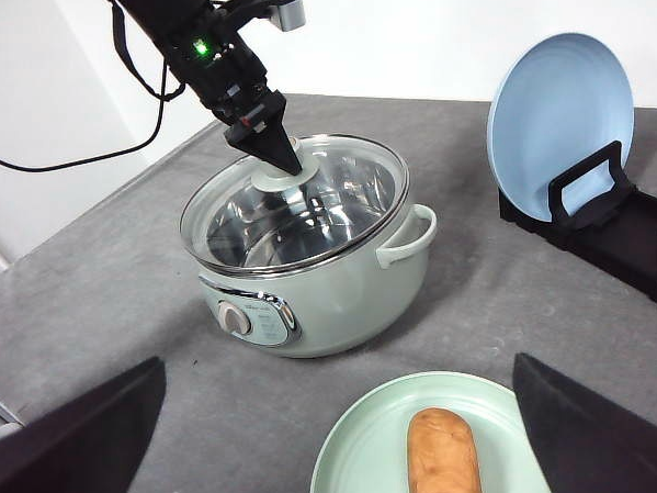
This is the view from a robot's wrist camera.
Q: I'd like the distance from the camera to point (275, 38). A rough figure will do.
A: 1.05 m
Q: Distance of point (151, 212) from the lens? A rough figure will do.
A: 0.86 m
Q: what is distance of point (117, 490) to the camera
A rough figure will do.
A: 0.09 m
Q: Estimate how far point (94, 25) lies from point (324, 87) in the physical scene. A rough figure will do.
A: 0.77 m
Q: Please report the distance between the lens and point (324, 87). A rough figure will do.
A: 1.06 m
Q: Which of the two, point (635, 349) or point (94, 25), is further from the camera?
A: Point (94, 25)
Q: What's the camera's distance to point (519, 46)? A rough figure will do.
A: 0.77 m
